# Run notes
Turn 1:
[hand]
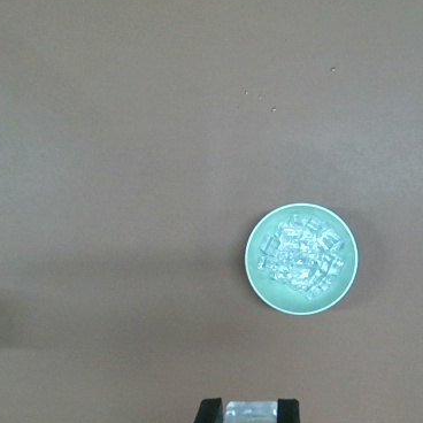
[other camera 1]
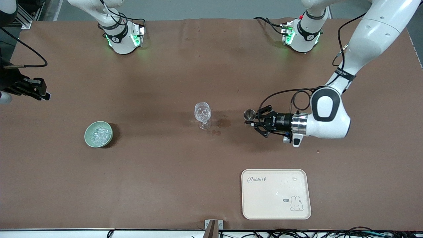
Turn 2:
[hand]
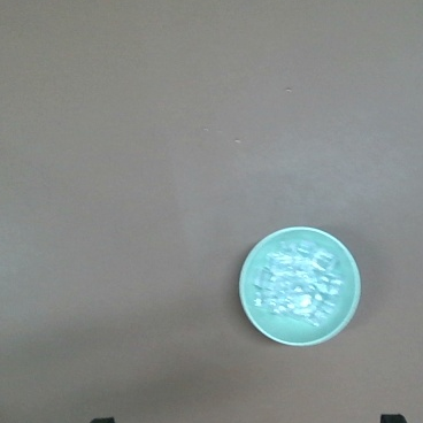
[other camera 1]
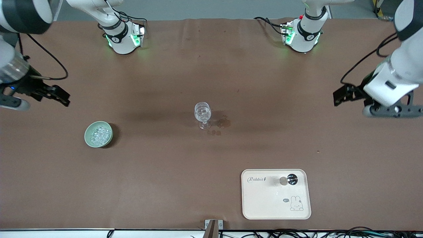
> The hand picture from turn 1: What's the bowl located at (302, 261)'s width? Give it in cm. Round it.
14 centimeters
